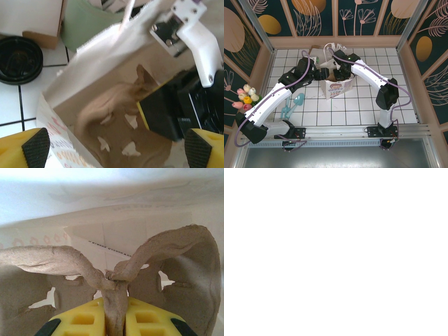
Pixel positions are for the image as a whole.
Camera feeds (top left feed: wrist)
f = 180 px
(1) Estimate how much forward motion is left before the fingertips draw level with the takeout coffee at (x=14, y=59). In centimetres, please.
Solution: 22.6 cm
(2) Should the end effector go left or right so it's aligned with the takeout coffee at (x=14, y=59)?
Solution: left
